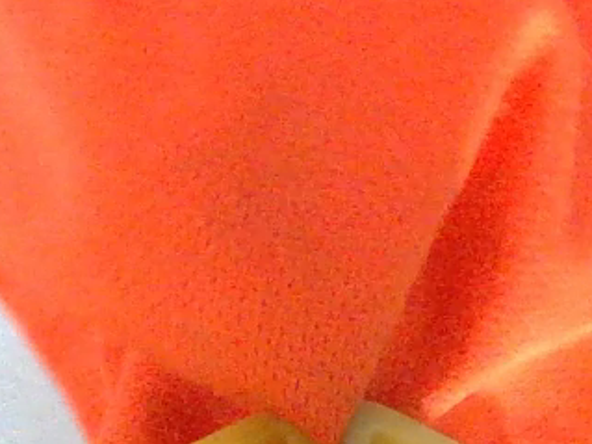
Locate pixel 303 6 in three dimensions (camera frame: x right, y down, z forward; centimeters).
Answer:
(0.1, -4.0, 13.4)

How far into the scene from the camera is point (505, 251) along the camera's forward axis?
5.21 inches

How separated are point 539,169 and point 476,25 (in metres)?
0.03

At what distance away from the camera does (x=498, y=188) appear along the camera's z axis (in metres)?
0.13

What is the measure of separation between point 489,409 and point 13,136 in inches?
4.44

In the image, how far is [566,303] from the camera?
0.14 m

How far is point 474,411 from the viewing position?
14.5cm

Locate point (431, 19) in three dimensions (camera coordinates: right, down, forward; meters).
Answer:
(0.025, -0.037, 0.131)

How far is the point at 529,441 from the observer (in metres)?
0.15

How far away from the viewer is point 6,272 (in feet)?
0.56

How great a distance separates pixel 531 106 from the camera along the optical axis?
0.435 feet

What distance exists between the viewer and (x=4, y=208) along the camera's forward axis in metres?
0.16

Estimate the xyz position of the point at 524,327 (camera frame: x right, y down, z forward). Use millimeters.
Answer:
(43, 20, 137)

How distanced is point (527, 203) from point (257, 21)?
6.0 centimetres

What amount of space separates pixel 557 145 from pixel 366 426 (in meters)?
0.07

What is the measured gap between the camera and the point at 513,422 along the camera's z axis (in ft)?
0.49
